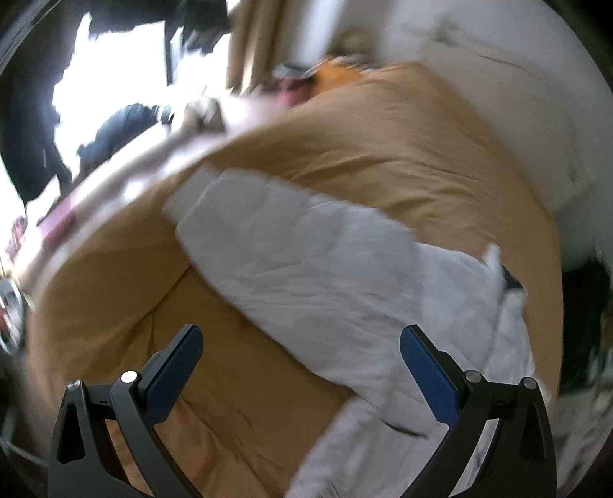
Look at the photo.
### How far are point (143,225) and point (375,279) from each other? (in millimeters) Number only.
325

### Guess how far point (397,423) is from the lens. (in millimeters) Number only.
254

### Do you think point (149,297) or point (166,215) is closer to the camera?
point (149,297)

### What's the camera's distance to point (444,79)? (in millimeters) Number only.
1053

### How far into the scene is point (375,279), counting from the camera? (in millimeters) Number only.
334

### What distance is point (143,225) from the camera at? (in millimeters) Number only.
248

